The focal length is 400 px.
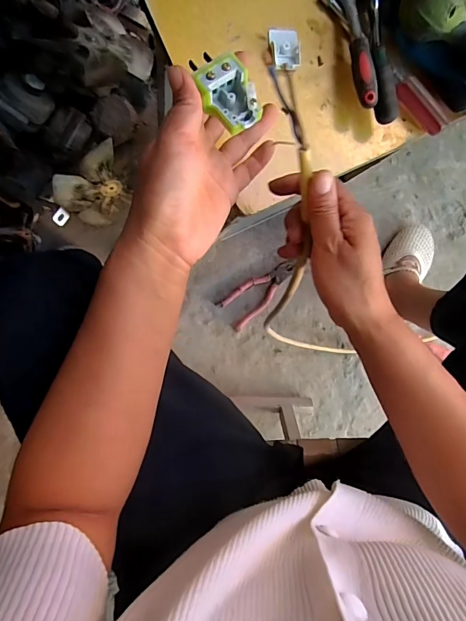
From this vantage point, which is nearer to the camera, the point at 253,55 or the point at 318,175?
the point at 318,175

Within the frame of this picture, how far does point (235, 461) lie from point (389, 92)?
1.279 ft

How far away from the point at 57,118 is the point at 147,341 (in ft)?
1.94

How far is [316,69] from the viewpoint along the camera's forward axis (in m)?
0.40

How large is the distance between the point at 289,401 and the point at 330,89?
589mm

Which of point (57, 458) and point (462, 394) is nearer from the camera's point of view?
point (57, 458)

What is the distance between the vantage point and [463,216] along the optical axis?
3.035ft

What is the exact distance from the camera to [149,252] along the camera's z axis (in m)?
0.26

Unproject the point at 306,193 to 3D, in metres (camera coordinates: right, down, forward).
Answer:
(0.056, -0.089, 0.305)

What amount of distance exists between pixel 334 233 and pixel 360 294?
49 mm

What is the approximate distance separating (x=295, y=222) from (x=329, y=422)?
644 mm

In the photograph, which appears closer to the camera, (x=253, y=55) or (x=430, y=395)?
(x=430, y=395)

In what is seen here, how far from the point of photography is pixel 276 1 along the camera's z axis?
0.39 meters

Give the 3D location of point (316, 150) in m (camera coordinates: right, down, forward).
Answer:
(0.084, -0.160, 0.403)

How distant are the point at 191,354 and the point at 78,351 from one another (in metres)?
0.53

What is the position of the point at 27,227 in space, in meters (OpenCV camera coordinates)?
(-0.345, -0.139, 0.674)

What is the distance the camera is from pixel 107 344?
0.876 feet

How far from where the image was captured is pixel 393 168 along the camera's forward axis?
2.897ft

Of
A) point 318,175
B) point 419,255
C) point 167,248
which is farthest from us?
point 419,255

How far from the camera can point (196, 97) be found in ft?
0.85

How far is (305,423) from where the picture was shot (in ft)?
2.78

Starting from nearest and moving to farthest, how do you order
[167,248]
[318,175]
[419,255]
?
[167,248]
[318,175]
[419,255]

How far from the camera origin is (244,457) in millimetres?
416
